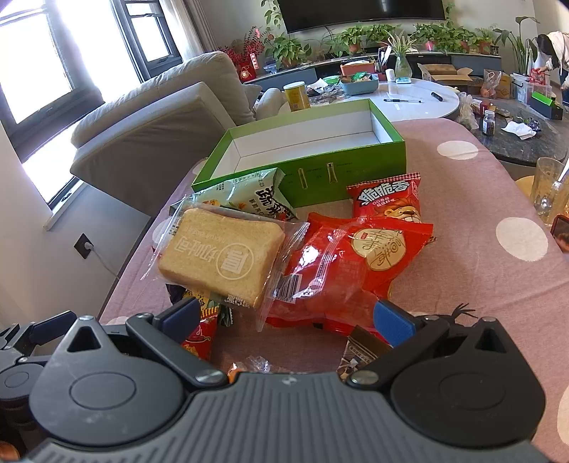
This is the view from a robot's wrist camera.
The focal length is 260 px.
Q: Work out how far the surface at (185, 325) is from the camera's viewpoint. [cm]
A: 10.3
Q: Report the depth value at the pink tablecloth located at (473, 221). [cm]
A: 24.4
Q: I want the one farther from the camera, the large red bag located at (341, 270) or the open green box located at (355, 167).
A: open green box
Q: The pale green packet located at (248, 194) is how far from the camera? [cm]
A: 26.9
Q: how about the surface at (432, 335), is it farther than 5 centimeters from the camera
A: Yes.
